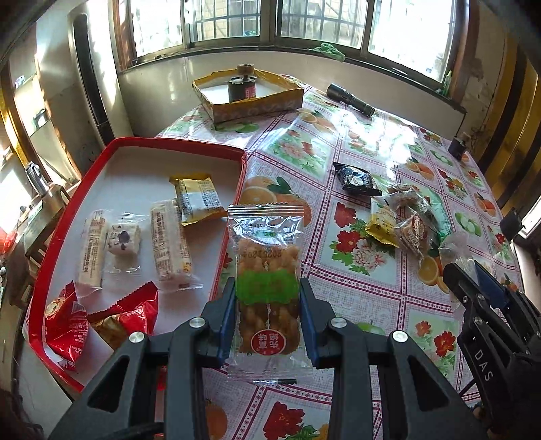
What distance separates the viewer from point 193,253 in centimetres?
18.2

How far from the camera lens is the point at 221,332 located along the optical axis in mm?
76

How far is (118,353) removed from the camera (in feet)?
0.175

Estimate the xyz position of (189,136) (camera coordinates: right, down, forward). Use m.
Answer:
(-0.126, -0.149, 0.297)

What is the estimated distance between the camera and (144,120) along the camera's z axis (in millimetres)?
1506

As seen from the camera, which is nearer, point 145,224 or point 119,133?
point 145,224

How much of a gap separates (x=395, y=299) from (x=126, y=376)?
24.1 centimetres

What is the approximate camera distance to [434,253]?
0.742 feet

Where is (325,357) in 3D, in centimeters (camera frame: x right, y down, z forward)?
(2.2, 4.8, 6.5)

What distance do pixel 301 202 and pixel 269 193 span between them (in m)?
0.041

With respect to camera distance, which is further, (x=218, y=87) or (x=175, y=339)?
(x=218, y=87)

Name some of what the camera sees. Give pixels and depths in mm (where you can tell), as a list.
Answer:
- table (389, 294): 195 mm
- red tray (85, 179)

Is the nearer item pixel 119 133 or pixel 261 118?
pixel 261 118

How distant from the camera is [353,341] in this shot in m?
0.066

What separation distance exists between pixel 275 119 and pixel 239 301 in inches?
12.92

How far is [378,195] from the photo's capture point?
0.265 metres

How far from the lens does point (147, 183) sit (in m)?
0.214

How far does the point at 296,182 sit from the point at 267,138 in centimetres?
9.2
